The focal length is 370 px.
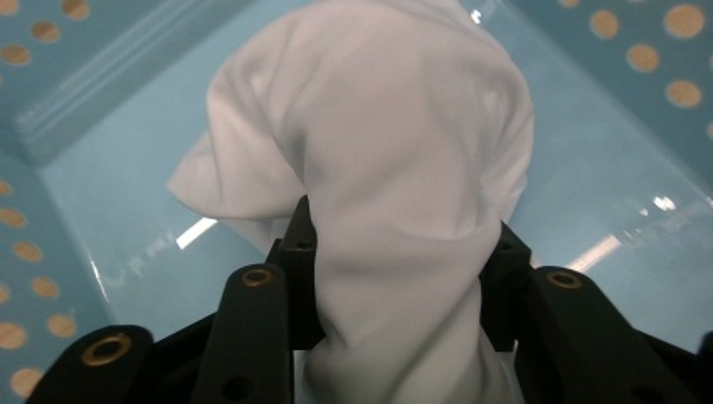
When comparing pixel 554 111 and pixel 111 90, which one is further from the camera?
pixel 111 90

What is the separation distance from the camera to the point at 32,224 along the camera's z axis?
0.136m

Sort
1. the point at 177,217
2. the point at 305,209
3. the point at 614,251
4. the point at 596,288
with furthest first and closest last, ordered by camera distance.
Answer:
the point at 177,217
the point at 614,251
the point at 305,209
the point at 596,288

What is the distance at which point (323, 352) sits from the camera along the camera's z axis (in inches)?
2.94

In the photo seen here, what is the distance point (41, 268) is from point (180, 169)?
6.2 centimetres

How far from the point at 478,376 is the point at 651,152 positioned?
102 mm

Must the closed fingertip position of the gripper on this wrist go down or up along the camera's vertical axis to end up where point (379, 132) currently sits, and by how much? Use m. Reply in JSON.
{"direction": "up", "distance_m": 0.021}

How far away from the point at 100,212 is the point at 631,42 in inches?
7.75

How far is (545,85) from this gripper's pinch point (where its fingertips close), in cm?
7.8

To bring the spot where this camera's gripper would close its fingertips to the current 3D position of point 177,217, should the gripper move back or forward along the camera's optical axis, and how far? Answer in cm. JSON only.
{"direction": "forward", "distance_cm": 2.9}

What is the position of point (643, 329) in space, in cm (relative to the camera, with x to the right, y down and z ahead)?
(8.8, 3.9, 11.2)

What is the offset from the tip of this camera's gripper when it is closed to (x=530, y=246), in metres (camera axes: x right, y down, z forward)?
(0.048, 0.007, 0.008)

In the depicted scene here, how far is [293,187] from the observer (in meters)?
0.098

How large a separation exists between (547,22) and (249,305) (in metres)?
0.133

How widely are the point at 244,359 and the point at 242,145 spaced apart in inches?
2.42

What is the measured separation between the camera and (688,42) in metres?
0.094

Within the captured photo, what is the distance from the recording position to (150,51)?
0.158 meters

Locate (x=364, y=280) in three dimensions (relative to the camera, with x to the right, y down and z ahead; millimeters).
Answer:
(1, 15, 69)

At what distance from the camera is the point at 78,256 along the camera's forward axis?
143mm

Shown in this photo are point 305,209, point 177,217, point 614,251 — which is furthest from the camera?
point 177,217

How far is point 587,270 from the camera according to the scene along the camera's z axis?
117 mm

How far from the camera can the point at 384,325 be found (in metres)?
0.068

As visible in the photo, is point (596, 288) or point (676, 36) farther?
point (676, 36)

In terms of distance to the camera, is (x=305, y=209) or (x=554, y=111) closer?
(x=305, y=209)

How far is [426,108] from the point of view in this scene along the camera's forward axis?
0.072m

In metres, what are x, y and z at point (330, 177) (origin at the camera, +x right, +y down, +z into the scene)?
(-0.005, -0.005, 0.072)

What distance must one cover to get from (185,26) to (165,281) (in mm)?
109
